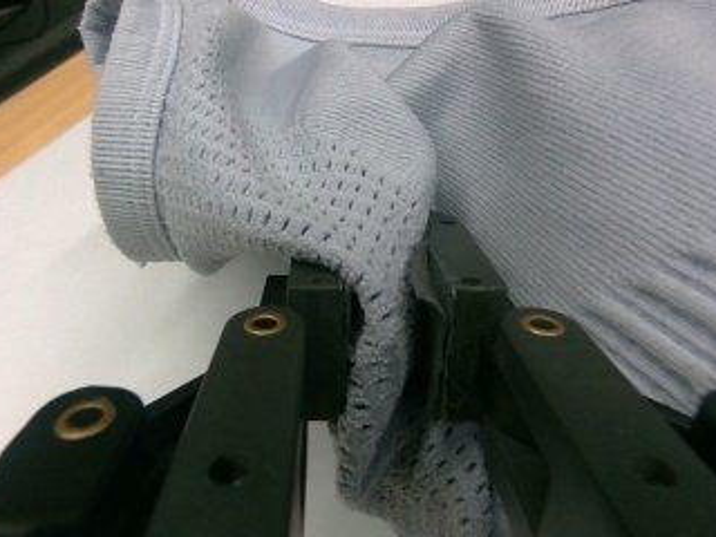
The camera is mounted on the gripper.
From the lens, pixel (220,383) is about 6.2 centimetres away.
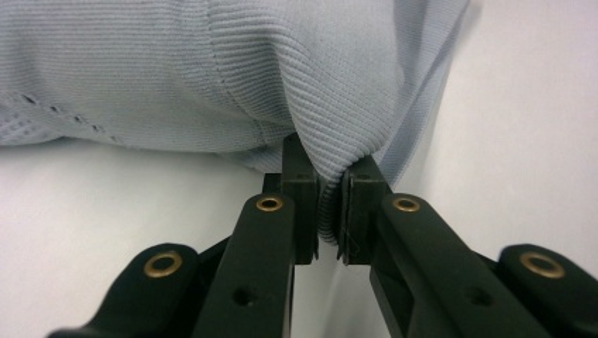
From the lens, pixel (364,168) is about 9.1 centimetres away.
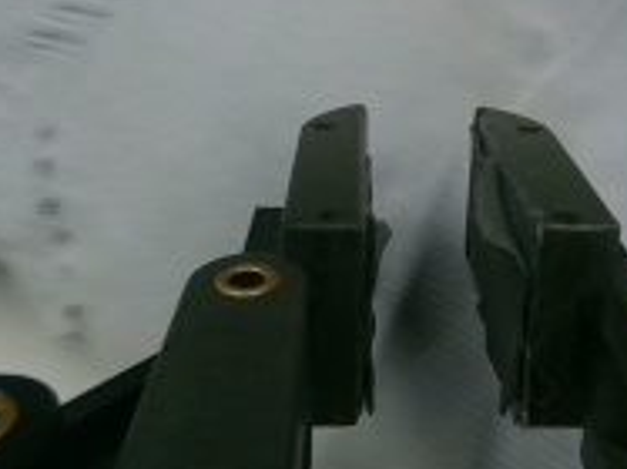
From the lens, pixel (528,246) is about 8.2 centimetres away.
